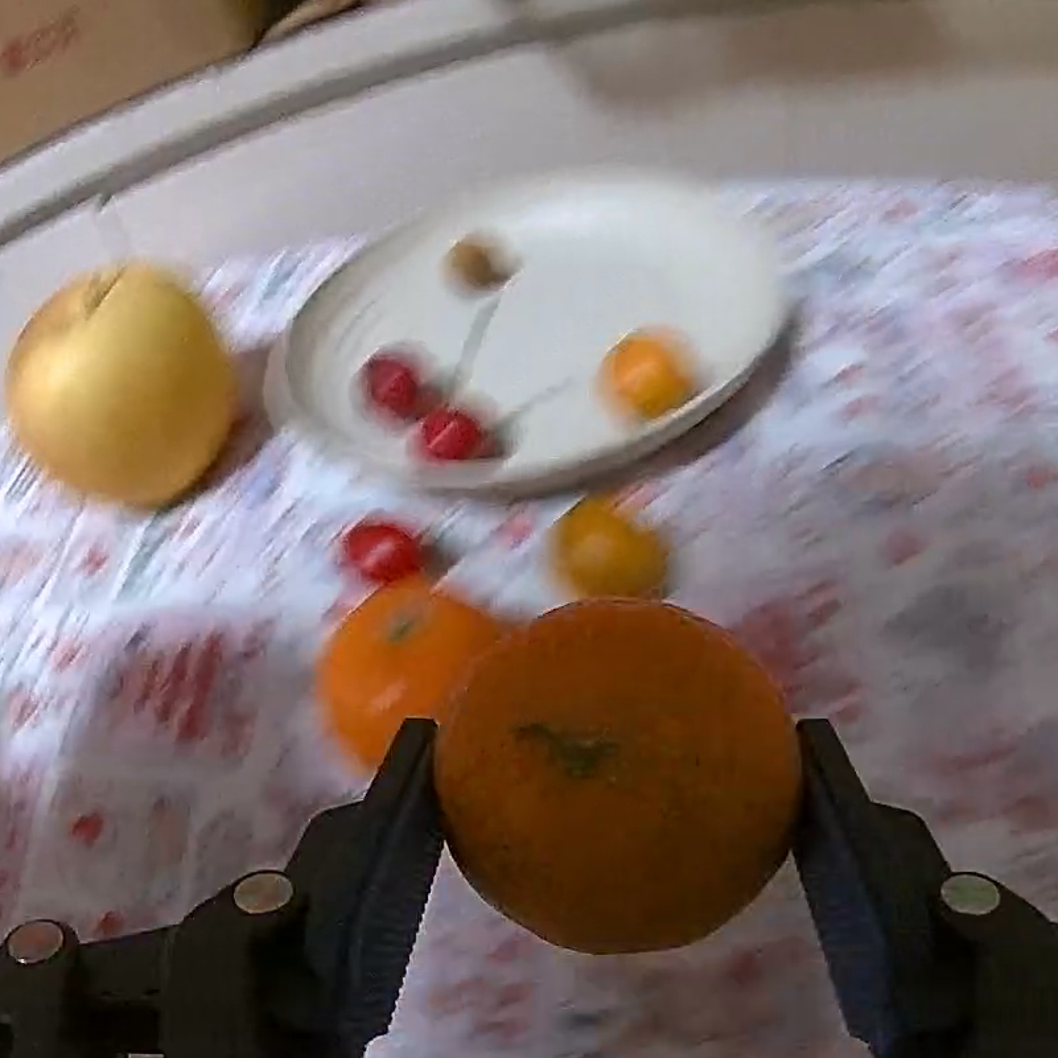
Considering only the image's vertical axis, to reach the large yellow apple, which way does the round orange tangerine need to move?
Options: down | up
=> up
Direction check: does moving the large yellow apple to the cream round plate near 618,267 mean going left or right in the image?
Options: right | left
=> right
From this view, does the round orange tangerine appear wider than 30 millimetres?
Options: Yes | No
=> Yes
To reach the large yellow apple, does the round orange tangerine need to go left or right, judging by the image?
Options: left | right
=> left
